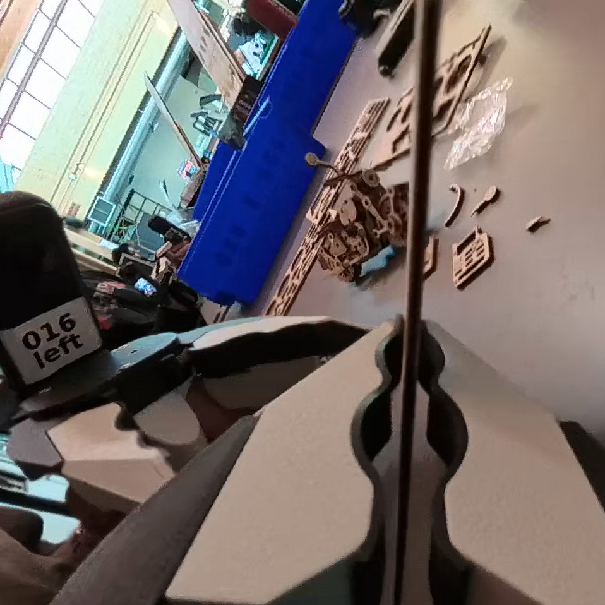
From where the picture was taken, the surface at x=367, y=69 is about 814 millimetres away.
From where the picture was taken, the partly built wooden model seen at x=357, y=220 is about 389 millimetres away.
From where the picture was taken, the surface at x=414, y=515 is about 221 millimetres away.
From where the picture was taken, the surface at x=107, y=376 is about 247 millimetres away.
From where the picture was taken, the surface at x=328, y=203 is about 628 millimetres away.
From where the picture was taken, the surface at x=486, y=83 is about 376 millimetres away.
